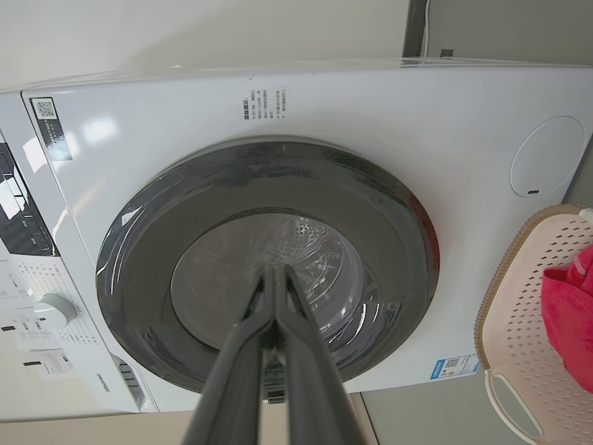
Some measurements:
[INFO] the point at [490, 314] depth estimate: 50.5 centimetres
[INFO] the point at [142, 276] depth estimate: 40.2 centimetres
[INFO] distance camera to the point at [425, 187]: 44.2 centimetres
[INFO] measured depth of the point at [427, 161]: 42.3 centimetres
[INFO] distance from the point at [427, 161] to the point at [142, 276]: 41.8 centimetres
